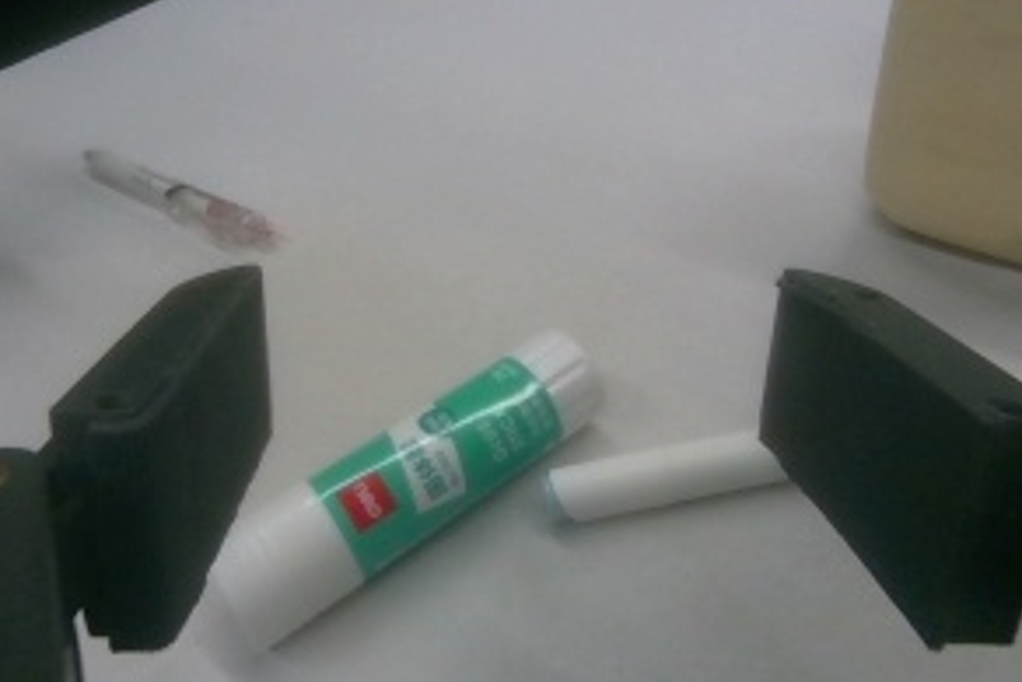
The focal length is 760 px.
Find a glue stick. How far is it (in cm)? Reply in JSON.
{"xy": [316, 543], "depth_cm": 15.6}
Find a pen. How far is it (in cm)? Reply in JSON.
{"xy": [239, 229], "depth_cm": 29.4}
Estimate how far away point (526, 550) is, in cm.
17.1
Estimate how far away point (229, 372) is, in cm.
8.6
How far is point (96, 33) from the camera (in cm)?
53.1
